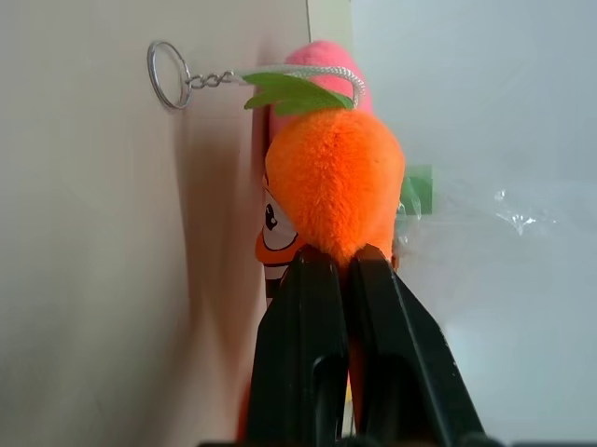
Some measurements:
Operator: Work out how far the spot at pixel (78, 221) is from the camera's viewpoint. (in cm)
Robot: Approximately 6.8 centimeters
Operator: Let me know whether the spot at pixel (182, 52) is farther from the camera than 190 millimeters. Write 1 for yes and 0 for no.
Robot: 0
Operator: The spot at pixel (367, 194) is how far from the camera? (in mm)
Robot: Approximately 85 millimeters
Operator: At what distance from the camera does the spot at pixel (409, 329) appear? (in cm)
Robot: Approximately 6.4 centimeters
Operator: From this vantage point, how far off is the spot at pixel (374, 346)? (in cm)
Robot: Approximately 6.2 centimeters
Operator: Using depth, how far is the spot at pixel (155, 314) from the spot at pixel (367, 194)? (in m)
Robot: Approximately 0.056 meters
